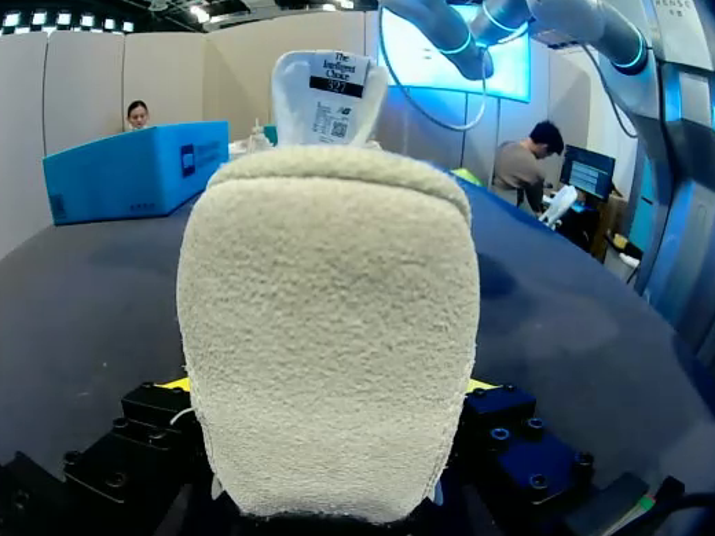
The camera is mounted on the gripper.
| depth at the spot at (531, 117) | 1914 millimeters. |
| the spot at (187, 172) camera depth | 428 millimeters. |
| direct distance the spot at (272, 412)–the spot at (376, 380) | 21 millimeters. |
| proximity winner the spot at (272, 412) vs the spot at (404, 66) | The spot at (272, 412). |
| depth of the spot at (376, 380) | 50 millimeters. |
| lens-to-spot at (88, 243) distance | 271 millimeters. |
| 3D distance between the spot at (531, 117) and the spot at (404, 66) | 1204 millimeters. |
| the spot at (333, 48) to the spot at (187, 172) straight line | 2124 millimeters. |
